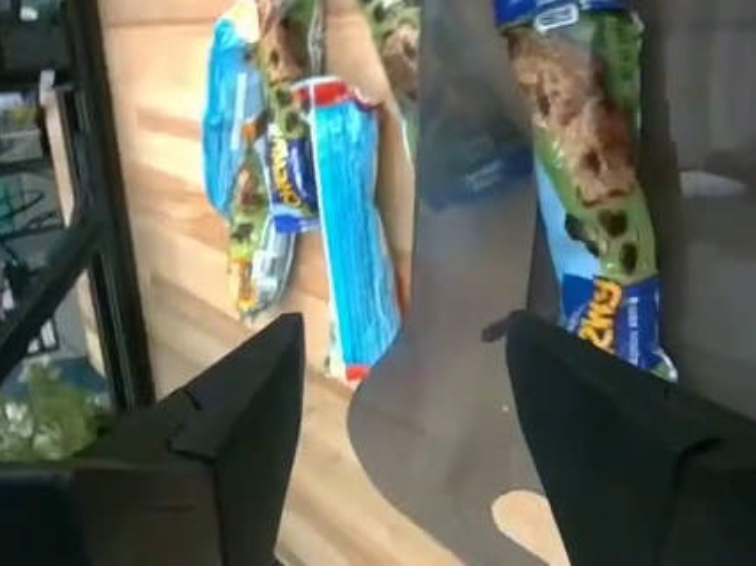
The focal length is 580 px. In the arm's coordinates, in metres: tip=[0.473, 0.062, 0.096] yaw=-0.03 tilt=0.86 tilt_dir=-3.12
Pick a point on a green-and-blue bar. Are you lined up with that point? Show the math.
Green-and-blue bar: at (599, 160)
Where the gripper would land if lowered vertically: (611, 242)
Offset right in the image ~ -0.008 m
Offset up in the image ~ 0.021 m
Image right, in the arm's axes = (cos(yaw), sin(yaw)) = (cos(-0.03), sin(-0.03)) = (1.000, -0.030)
Image up, in the arm's axes = (-sin(yaw), cos(yaw)) = (0.030, 1.000)
Move = offset right * image right + offset up * image up = -0.008 * (1.000, -0.030) + 0.021 * (0.030, 1.000) = (-0.007, 0.021) m
New position = tip + move = (0.473, 0.062) + (-0.007, 0.021) = (0.466, 0.083) m
Distance to move = sqrt((-0.007)**2 + 0.021**2) = 0.022 m
Lined up (within 0.02 m)? 0.022 >= 0.02, so no
